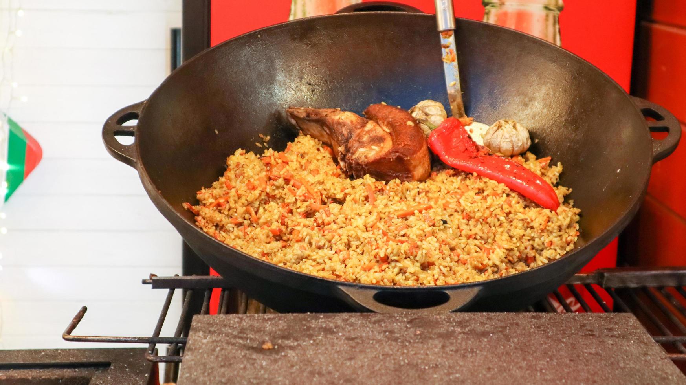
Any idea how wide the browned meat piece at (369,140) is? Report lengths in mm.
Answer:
92 mm
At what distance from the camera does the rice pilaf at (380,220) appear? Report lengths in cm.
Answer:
92.7 cm
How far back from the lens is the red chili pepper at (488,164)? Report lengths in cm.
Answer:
101.1 cm
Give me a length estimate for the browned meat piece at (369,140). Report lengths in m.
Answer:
0.183 m
